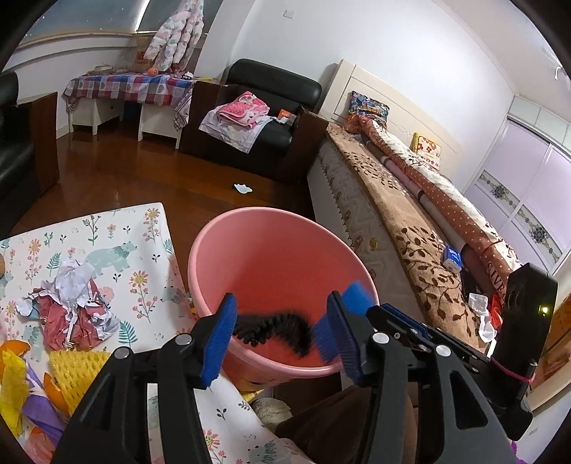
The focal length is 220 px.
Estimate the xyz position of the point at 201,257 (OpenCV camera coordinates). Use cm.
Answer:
(-8.2, 1.5, 20.9)

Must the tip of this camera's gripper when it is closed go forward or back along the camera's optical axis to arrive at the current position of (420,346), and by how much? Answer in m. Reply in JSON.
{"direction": "back", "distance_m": 0.020}

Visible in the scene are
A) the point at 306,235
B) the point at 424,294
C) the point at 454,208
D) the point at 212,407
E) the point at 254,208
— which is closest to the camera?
the point at 212,407

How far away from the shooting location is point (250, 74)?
1408mm

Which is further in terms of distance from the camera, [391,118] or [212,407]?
[391,118]

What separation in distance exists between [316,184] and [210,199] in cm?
61.7

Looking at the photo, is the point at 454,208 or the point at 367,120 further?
the point at 367,120

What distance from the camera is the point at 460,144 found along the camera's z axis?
5.657 feet

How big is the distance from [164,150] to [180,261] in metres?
1.022

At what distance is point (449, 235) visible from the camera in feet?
1.924

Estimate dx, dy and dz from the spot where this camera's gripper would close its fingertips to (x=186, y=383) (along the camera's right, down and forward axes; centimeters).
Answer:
(-3.1, 1.0, -7.6)

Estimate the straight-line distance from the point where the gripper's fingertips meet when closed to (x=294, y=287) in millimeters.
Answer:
241

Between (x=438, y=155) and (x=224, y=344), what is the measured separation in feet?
8.062

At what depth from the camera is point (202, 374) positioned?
6.2cm

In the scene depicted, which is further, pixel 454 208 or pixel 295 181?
pixel 295 181

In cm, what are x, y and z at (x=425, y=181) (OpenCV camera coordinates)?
(58.1, -25.0, 74.6)

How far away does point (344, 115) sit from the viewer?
1671 mm

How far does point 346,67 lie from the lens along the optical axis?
1395 millimetres

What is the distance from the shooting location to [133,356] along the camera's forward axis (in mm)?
62

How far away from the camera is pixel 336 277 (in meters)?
0.316

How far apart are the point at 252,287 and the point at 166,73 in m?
1.718

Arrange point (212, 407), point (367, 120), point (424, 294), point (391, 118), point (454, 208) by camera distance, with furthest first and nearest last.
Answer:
point (391, 118) → point (367, 120) → point (454, 208) → point (424, 294) → point (212, 407)

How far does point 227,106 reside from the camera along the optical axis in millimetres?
1172

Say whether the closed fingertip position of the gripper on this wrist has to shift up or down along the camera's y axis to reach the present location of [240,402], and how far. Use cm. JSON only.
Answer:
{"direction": "down", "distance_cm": 9.6}

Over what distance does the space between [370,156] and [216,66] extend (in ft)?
5.034

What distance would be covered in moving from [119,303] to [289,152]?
136.9 centimetres

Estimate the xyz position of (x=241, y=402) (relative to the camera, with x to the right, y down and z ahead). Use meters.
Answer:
(-0.035, 0.132, 0.144)
